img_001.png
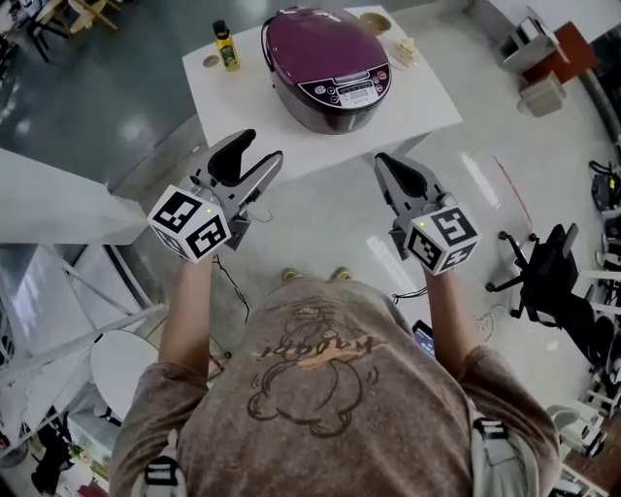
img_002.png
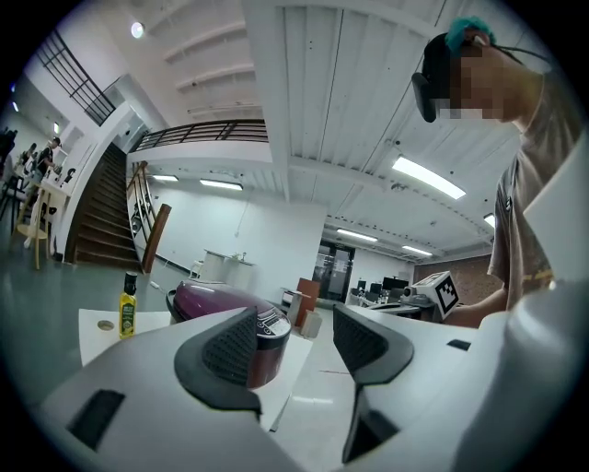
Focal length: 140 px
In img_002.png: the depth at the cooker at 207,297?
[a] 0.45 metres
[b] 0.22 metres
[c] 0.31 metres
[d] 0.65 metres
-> [c] 0.31 metres
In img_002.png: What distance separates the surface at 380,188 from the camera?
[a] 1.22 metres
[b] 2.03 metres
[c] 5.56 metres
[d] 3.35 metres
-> [b] 2.03 metres
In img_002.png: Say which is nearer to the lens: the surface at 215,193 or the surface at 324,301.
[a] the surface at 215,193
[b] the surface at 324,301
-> [a] the surface at 215,193
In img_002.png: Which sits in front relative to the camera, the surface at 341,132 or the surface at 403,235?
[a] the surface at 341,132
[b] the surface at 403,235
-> [a] the surface at 341,132
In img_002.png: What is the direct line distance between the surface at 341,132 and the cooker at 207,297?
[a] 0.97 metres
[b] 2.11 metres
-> [b] 2.11 metres
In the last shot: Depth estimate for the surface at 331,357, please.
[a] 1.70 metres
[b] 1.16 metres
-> [a] 1.70 metres
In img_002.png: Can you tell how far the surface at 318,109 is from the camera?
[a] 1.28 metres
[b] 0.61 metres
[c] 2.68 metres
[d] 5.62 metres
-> [a] 1.28 metres
